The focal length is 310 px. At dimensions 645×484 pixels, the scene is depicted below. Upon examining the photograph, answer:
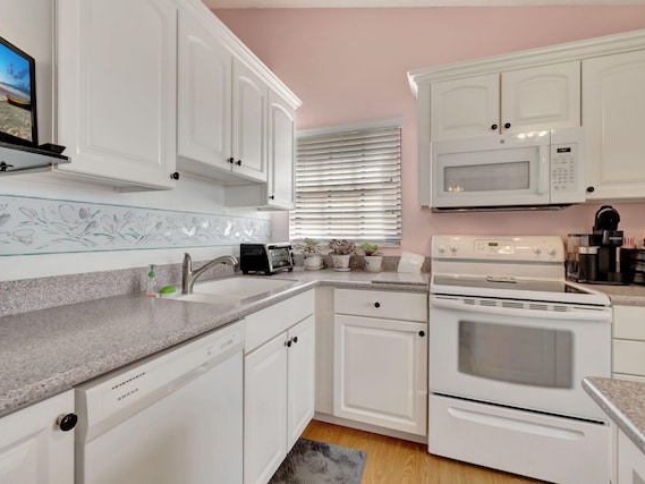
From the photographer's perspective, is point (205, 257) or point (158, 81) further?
point (205, 257)

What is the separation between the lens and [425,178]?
200 cm

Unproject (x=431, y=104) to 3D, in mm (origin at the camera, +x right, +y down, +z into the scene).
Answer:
(698, -884, 2001)

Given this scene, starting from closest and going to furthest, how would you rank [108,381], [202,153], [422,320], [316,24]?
[108,381] < [202,153] < [422,320] < [316,24]

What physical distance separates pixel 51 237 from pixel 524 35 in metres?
2.97

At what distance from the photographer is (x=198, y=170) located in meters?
1.64

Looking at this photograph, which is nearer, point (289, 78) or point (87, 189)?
point (87, 189)

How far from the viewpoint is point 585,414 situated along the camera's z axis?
4.83ft

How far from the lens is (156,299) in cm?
126

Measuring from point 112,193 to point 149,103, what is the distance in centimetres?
44

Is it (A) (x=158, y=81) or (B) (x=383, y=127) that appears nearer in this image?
(A) (x=158, y=81)

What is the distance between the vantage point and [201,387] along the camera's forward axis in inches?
37.5

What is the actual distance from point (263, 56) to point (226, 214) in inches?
64.0

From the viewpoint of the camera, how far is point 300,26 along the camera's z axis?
2.62 m

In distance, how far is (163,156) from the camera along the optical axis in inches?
49.3

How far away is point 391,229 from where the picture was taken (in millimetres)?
2439

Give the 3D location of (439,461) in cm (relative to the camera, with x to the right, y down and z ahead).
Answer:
(64, 120, 170)

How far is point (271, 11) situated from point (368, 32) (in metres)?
0.92

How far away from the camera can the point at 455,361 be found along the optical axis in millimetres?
1653

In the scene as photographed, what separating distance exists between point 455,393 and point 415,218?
1.22 meters

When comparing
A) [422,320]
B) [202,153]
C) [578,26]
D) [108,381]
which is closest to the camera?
[108,381]

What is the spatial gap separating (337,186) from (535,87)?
1423 millimetres

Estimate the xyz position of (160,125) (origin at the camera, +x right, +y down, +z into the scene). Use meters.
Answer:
(-0.67, -0.48, 1.23)
